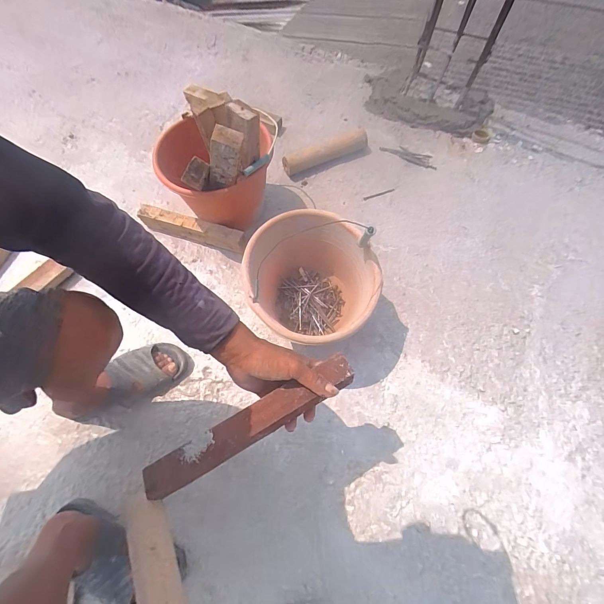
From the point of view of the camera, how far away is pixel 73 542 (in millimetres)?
580

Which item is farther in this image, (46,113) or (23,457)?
(46,113)

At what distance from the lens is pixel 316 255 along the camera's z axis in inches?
31.40

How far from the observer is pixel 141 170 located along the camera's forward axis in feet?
3.709

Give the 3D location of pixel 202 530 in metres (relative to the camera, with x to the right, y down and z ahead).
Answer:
(-0.188, 0.432, 0.601)

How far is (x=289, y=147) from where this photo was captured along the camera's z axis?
43.15 inches

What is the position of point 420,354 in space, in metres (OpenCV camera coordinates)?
(0.286, 0.127, 0.769)

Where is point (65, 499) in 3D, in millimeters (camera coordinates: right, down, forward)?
(-483, 403, 651)

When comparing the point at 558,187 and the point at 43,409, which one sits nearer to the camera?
the point at 43,409

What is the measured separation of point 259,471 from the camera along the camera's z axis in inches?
25.75

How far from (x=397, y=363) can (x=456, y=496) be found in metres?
0.288

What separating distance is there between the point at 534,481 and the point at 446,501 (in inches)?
7.60

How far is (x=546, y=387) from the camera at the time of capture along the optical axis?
73.5 cm

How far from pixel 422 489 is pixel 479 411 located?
21.5 cm

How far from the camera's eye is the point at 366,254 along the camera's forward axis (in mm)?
648

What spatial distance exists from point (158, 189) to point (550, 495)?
51.07 inches

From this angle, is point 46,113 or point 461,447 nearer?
point 461,447

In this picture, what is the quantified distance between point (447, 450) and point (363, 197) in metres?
0.728

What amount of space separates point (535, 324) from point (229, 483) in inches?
31.77

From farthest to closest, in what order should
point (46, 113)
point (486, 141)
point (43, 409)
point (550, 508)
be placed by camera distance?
point (46, 113) → point (486, 141) → point (43, 409) → point (550, 508)

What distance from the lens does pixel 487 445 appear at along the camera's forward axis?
0.690m

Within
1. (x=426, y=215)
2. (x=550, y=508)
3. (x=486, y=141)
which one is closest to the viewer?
(x=550, y=508)

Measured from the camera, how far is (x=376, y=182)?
39.91 inches
